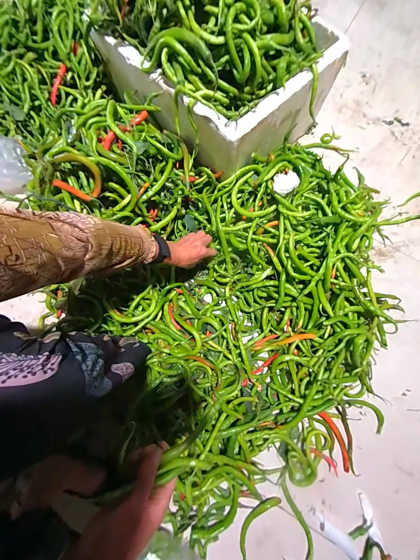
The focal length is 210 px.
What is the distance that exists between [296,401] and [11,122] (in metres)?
1.221

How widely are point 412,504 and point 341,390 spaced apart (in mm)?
301

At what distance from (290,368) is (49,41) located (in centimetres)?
121.5

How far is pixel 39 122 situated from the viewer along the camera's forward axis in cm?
72.7

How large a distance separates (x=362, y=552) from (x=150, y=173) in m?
1.051

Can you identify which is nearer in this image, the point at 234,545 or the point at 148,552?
the point at 148,552

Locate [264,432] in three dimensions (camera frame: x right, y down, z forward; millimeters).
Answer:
(137, 385, 538)

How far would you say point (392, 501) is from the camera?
51.8cm

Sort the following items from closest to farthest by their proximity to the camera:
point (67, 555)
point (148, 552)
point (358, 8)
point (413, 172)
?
point (67, 555), point (148, 552), point (413, 172), point (358, 8)

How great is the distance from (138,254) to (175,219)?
272 millimetres

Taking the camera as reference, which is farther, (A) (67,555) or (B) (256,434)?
(B) (256,434)

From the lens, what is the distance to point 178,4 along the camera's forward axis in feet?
1.447

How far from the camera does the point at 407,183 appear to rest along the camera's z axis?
740 mm

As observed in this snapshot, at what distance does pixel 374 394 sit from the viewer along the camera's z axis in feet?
1.900

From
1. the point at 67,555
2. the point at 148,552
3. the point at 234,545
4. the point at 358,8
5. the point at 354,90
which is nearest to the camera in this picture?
the point at 67,555

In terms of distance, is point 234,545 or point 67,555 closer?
point 67,555

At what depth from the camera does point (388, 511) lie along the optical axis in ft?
1.673

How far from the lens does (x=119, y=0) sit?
484mm

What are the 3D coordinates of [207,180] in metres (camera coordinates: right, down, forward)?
(-0.007, -0.293, 0.629)

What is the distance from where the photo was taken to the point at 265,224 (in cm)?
57.6

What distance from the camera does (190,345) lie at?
534 mm

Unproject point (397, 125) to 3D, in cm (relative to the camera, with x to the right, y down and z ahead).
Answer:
(70.2, -57.7, 79.7)

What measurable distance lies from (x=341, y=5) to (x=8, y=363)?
1676mm
